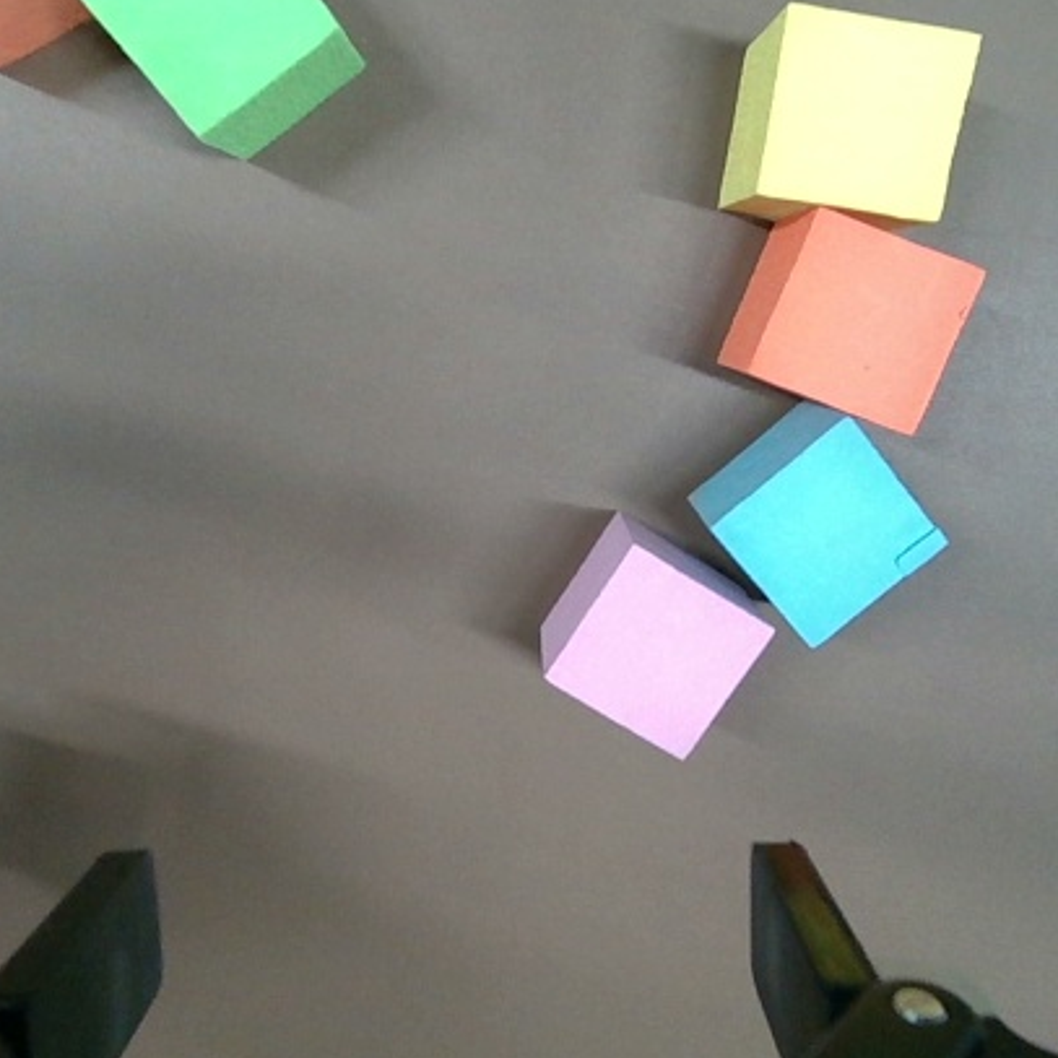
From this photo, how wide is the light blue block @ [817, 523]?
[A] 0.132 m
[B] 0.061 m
B

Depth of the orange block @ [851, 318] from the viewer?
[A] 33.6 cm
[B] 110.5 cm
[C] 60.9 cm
A

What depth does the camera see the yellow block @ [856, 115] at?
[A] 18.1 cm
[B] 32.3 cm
B

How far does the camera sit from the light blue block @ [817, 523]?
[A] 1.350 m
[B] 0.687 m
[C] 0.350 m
C

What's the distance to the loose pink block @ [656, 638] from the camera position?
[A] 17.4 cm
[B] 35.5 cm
B

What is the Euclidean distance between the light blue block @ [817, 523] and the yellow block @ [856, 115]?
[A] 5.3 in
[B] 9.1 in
A

